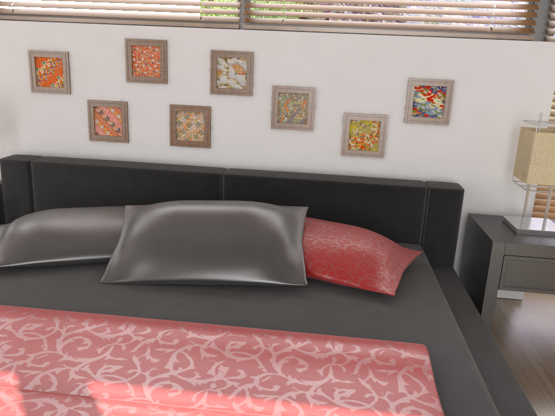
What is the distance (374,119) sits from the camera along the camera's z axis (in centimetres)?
243

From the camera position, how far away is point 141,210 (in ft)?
6.65

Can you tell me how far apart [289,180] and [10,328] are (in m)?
1.29

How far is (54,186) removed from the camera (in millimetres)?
2494

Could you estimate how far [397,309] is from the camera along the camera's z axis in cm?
173

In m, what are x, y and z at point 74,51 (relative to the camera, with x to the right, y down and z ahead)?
(-0.97, -0.75, 2.50)

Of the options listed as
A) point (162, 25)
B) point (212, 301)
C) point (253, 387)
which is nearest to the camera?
point (253, 387)

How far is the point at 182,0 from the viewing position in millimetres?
2709

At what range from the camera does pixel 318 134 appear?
248 centimetres

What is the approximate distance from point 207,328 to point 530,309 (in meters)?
1.72

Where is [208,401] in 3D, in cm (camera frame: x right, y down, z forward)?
(-15, 43, 118)

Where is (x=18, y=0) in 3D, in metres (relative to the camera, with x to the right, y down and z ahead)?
(-1.38, -1.11, 2.80)

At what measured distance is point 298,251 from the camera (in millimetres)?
1907

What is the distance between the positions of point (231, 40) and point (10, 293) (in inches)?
55.9

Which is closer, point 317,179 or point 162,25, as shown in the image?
point 317,179

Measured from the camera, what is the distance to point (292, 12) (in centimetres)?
262

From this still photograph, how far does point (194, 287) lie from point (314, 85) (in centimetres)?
113

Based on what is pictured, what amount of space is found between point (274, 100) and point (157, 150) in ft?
2.08

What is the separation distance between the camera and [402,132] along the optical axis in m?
2.44

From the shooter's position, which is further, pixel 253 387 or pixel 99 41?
pixel 99 41

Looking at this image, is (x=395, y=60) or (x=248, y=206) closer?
(x=248, y=206)

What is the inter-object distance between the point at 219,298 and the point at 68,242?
631 millimetres

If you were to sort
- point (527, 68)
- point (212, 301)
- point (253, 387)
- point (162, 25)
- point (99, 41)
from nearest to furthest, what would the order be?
point (253, 387) < point (212, 301) < point (527, 68) < point (99, 41) < point (162, 25)
